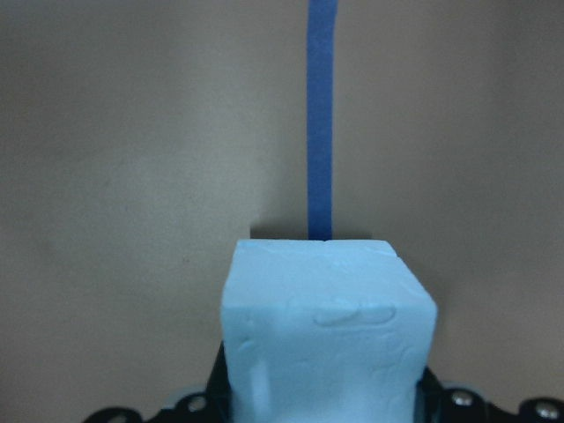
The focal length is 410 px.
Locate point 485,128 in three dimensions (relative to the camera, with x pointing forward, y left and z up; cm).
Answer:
(15.7, -7.7, 3.2)

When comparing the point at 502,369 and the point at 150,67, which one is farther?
the point at 502,369

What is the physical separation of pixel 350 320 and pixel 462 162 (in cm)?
8.5

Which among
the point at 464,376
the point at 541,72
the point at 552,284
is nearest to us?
the point at 464,376

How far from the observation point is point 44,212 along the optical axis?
0.181 metres

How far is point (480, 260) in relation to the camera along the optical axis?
172 mm

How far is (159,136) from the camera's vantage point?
0.167 metres

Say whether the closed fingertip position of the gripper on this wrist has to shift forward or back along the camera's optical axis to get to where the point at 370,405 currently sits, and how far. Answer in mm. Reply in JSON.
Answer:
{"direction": "back", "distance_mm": 33}

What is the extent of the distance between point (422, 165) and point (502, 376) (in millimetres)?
107

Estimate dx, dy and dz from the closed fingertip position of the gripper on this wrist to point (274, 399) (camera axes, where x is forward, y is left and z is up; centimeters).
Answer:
(-3.7, 1.5, 0.1)

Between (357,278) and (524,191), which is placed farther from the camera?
(524,191)

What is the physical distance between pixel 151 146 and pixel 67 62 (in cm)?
4.5

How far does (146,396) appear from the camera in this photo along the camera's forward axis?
0.205 metres

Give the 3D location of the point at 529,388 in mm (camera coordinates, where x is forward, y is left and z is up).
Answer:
(188, -113, -82)

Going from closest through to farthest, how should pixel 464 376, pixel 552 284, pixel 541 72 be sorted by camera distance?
pixel 464 376, pixel 541 72, pixel 552 284

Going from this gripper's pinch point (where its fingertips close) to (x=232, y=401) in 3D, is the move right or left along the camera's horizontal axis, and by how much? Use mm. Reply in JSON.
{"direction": "left", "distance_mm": 27}

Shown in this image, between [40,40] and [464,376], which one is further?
[40,40]

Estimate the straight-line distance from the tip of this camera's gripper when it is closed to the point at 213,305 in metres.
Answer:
0.054

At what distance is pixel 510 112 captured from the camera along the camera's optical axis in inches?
6.10

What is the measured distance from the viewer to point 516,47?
148 millimetres

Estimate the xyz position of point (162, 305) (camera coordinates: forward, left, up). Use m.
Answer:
(0.190, 0.056, -0.043)

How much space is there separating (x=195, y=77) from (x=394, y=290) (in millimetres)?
108

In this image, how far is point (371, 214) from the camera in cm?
17.0

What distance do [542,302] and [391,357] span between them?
0.097m

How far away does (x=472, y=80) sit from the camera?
153 mm

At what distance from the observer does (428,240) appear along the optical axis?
0.562 feet

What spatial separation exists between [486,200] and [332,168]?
0.063m
